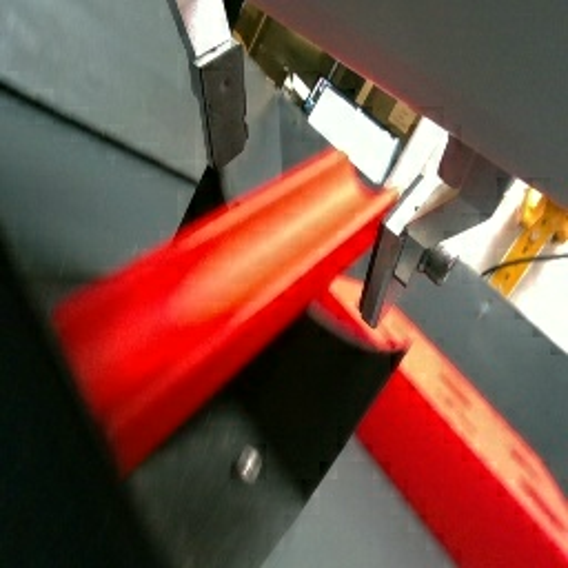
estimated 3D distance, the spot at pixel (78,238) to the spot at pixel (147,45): 10.0 inches.
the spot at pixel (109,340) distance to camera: 4.0 inches.
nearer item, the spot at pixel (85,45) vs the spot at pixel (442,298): The spot at pixel (85,45).
